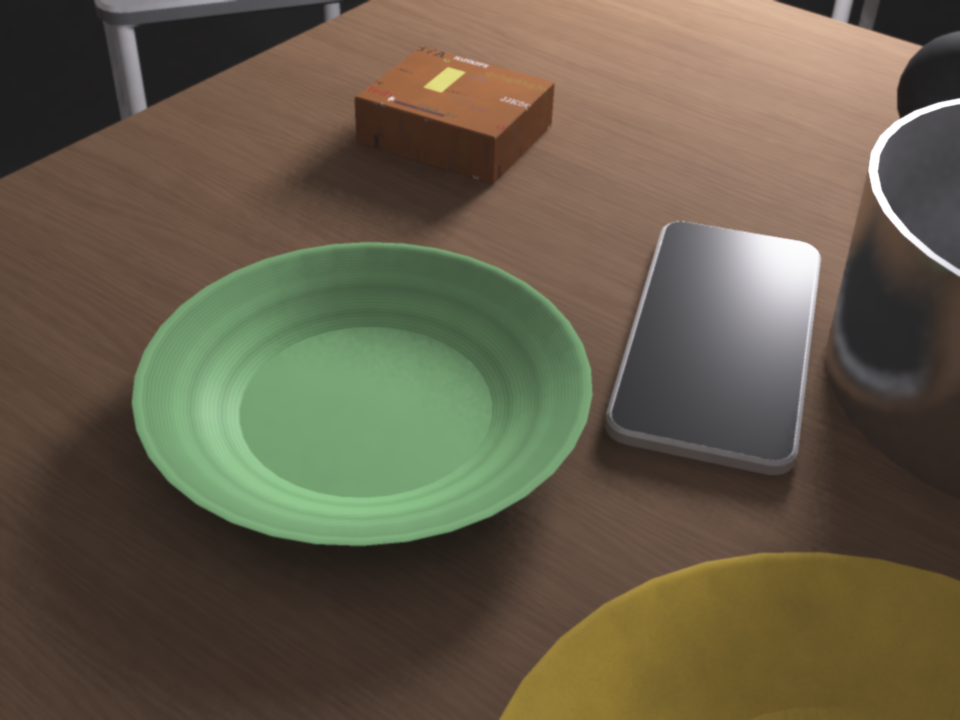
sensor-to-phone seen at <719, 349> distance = 53.0 cm
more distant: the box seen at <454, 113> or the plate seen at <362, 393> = the box
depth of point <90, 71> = 248.3 cm
